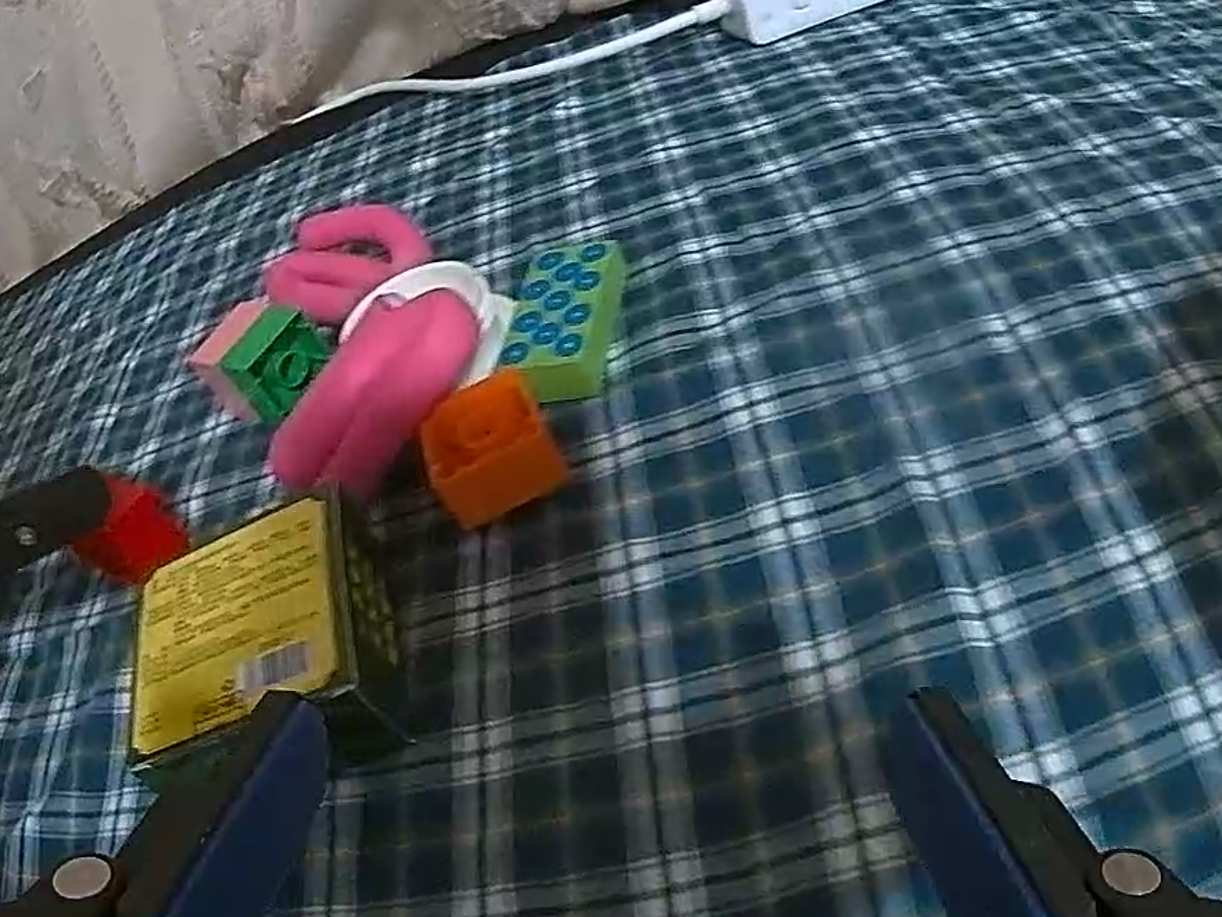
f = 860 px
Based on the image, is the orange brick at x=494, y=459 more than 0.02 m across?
Yes.
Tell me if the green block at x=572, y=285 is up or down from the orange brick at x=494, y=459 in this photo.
Up.
